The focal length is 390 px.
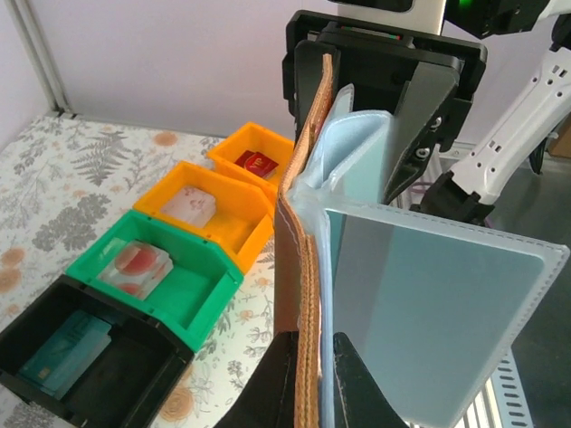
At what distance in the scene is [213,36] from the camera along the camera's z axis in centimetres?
72.7

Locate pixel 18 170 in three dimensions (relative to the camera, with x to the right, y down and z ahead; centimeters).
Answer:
(-46.6, -7.6, 70.2)

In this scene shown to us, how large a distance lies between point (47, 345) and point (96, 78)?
1.841 feet

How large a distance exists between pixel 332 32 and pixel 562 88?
1.249ft

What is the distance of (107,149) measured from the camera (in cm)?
75.5

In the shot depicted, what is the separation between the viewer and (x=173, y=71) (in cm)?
78.6

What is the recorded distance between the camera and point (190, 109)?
848 millimetres

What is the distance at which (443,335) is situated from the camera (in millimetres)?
107

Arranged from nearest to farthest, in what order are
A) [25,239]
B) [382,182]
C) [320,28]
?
[382,182], [320,28], [25,239]

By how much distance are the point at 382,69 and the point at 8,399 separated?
1.734 feet

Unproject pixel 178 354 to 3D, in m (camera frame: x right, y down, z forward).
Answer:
(-0.122, 0.161, 0.456)

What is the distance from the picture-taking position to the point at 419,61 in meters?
0.18

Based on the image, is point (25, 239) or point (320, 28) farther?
point (25, 239)

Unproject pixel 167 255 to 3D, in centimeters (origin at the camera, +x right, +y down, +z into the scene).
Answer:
(-16.6, 5.9, 56.3)

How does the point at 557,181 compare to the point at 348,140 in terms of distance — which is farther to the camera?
the point at 557,181

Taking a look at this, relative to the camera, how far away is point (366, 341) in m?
0.12

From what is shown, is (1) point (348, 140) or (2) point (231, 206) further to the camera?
(2) point (231, 206)

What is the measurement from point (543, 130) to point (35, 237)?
0.72m

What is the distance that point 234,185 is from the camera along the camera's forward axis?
601 millimetres

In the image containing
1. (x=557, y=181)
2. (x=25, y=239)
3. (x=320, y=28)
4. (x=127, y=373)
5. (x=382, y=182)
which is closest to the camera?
(x=382, y=182)

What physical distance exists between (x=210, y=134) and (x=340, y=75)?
0.73 m

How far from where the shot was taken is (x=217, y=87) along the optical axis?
80.1cm

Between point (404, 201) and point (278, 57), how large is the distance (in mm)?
359
